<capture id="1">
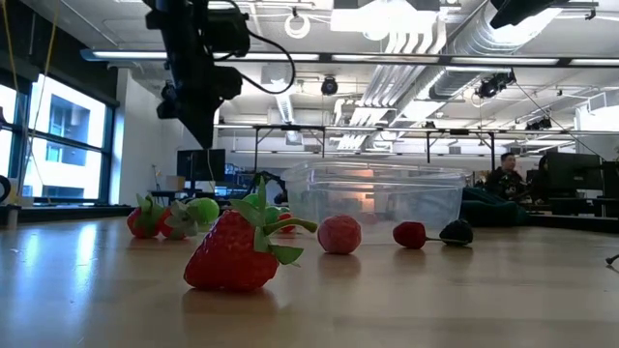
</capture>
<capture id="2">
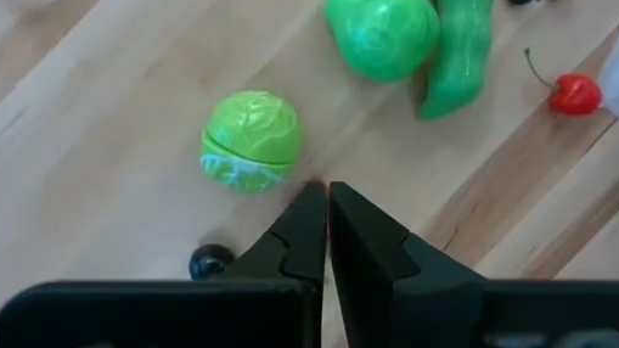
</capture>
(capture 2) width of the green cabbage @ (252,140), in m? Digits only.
0.047
